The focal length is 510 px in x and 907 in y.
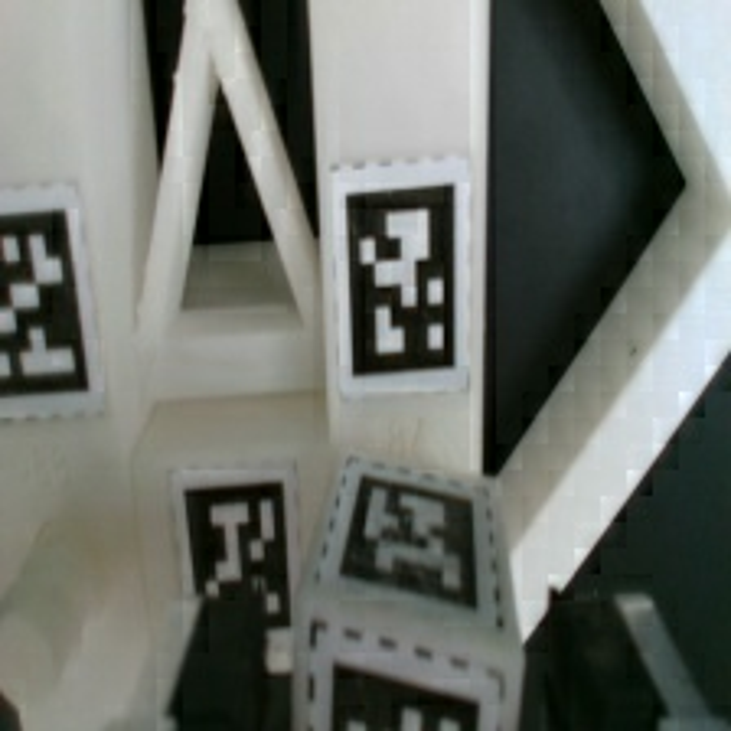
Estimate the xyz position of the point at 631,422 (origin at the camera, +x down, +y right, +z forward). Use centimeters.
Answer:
(1.2, 9.1, 18.1)

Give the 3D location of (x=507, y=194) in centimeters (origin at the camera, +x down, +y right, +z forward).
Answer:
(-3.5, 5.1, 19.2)

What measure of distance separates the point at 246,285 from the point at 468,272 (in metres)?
0.060

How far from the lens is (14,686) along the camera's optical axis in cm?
9.2

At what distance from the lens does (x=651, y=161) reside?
0.625ft

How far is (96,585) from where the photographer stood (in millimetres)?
110

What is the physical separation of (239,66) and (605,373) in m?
0.146

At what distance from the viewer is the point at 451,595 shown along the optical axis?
7.6 centimetres

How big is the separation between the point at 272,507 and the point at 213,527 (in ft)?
0.042

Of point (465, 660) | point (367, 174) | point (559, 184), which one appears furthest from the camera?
point (559, 184)

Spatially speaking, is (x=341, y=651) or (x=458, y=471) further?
(x=458, y=471)

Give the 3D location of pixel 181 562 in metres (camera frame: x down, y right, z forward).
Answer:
(0.024, -0.041, 0.111)

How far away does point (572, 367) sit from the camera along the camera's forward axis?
205 millimetres

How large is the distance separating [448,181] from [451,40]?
1.4cm

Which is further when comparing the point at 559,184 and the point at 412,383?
the point at 559,184

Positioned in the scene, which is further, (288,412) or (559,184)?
(559,184)

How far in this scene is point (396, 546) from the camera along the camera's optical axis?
83 mm

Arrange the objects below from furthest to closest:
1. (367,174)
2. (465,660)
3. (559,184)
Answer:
(559,184) → (367,174) → (465,660)

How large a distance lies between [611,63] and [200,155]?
146 millimetres

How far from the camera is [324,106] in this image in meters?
0.093

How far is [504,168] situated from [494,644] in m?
0.138

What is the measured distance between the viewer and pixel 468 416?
0.105 metres

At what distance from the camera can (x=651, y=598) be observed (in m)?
0.230
